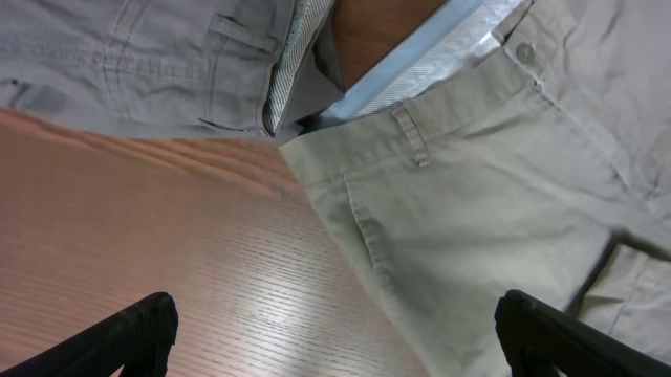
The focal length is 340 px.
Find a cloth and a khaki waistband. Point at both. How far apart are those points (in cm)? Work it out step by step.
Cloth: pixel (478, 187), depth ~ 28.5 cm
Khaki waistband: pixel (337, 150), depth ~ 28.1 cm
Difference across the image ~ 12.2 cm
Depth difference = 28.5 - 28.1 = 0.4 cm
Total distance = sqrt(difference across the image**2 + depth difference**2) = sqrt(12.2**2 + 0.4**2) = 12.2 cm
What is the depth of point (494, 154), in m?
0.28
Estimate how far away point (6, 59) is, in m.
0.21
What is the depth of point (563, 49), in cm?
27.8
